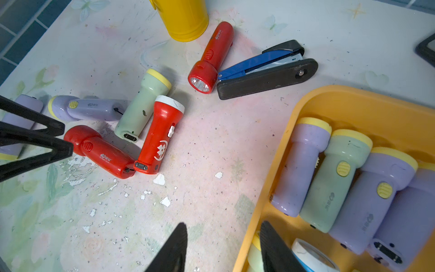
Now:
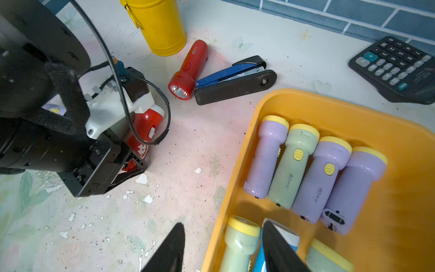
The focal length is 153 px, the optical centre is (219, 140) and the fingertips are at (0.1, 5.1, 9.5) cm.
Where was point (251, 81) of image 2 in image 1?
[285, 72]
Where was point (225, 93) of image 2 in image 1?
[252, 86]
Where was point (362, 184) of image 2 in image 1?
[429, 214]
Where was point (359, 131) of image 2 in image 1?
[424, 141]
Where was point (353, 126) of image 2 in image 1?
[417, 134]
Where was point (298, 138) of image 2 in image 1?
[343, 148]
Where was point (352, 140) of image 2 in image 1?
[413, 151]
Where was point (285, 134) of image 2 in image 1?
[326, 140]
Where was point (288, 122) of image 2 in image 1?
[331, 127]
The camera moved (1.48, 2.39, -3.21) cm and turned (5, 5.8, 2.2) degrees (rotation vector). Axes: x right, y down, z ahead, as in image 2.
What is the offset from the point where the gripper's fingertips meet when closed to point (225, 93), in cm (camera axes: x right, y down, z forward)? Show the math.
Match in image 1: (252, 86)
Lens distortion: small
Corrected for the turn = (252, 86) rotated by (-5, -5.8, -2.2) degrees = (234, 100)
Disparity in x = 234 - 225 = 9 px, too small to triangulate
Depth ~ 29.9 cm
Right of the camera ~ 1.2 cm
Down from the camera ~ -8.7 cm
Offset = (right, down, depth) - fingertips = (1.2, -8.7, 29.9) - (0.1, 5.1, 9.5) = (1.1, -13.8, 20.4) cm
If I closed now, would that point be between the fingertips? no
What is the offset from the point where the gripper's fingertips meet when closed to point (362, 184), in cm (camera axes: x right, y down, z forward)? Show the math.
Match in image 1: (429, 214)
Lens distortion: small
Corrected for the turn = (429, 214) rotated by (-5, -5.8, -2.2) degrees = (399, 213)
Disparity in x = 399 - 362 = 37 px
Pixels from centre = 399 - 219 = 180 px
Depth = (focal length * move right - pixels from centre * move ahead) / disparity = (153 * 1.48 - 180 * (-3.21)) / 37 = (226.44 - (-577.8)) / 37 = 804.24 / 37 = 21.7 cm
Right of the camera ~ 20.4 cm
Down from the camera ~ 5.8 cm
Offset = (right, down, depth) - fingertips = (20.4, 5.8, 21.7) - (0.1, 5.1, 9.5) = (20.3, 0.7, 12.2) cm
If I closed now, would that point be between the fingertips? no
